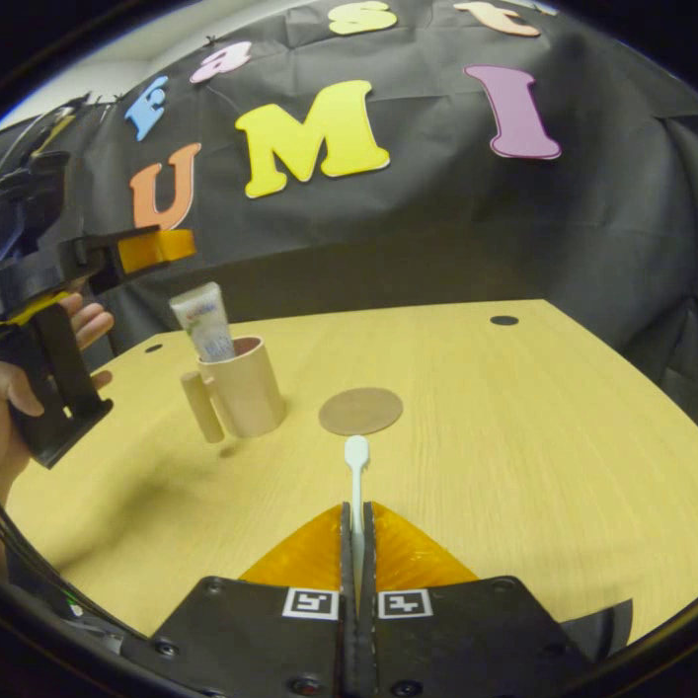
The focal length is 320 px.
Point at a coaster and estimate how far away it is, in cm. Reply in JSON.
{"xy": [362, 411], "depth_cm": 32.1}
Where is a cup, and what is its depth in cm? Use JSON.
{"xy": [230, 386], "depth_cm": 27.4}
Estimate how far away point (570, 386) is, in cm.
29.1
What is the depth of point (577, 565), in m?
0.11
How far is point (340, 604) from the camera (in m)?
0.06
